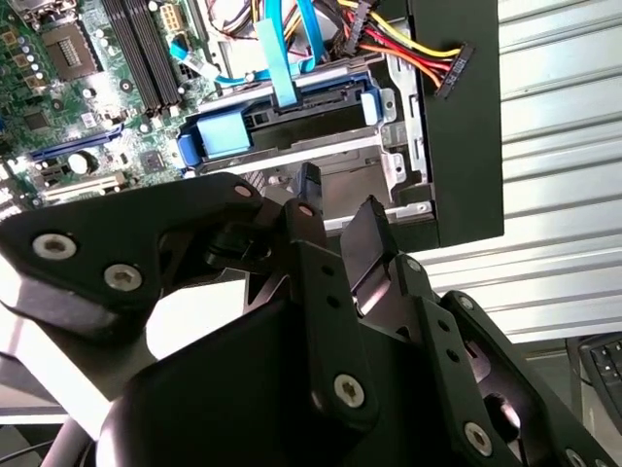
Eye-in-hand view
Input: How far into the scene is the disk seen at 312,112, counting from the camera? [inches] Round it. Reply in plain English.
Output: Looking through the camera, the disk seen at 312,112 is about 8 in away.
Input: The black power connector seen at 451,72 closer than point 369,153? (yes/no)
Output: yes
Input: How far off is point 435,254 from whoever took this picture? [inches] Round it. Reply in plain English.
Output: The estimated depth of point 435,254 from the camera is 16 in.
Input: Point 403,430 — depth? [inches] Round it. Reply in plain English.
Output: The distance from the camera to point 403,430 is 3 in.
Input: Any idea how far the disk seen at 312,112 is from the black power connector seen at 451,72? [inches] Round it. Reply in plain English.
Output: The disk seen at 312,112 and the black power connector seen at 451,72 are 3 in apart.
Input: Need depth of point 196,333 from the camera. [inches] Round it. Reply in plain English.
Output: From the viewpoint of this photo, point 196,333 is 20 in away.
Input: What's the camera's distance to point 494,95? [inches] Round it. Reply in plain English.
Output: As far as I can tell, point 494,95 is 7 in from the camera.
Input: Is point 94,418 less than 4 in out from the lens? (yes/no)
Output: yes
